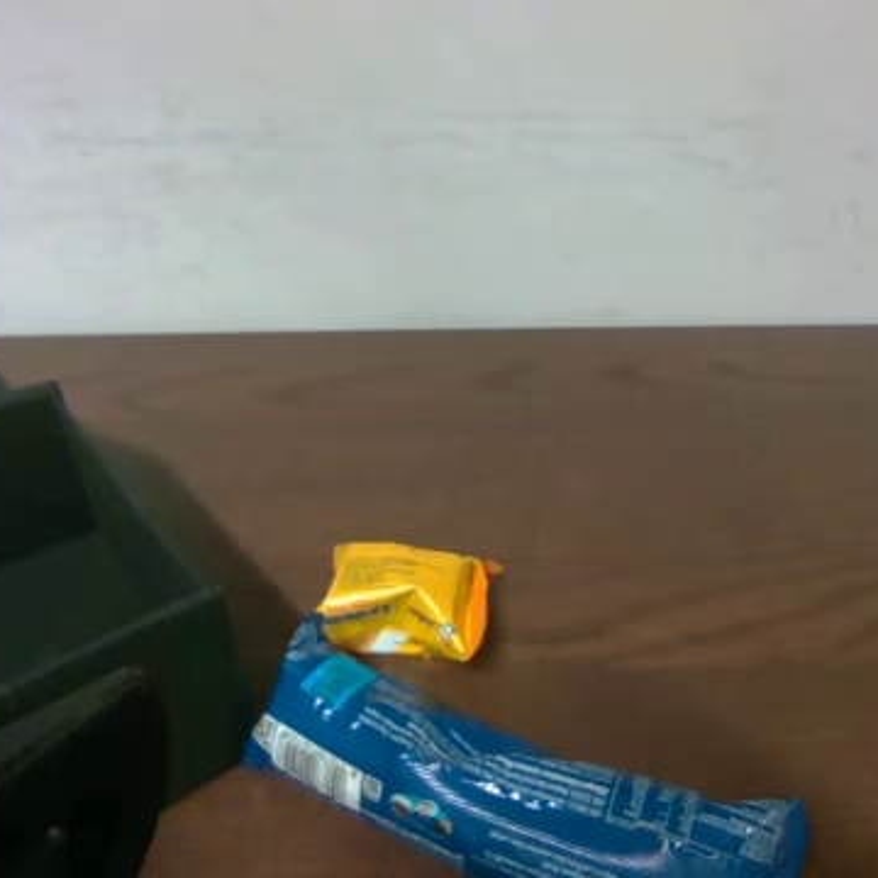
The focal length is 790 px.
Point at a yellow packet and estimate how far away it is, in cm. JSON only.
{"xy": [401, 608], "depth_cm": 30.8}
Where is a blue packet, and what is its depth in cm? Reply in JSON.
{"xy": [515, 813], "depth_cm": 22.2}
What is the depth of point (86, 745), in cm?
7.8
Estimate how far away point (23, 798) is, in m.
0.070
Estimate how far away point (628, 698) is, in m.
0.304
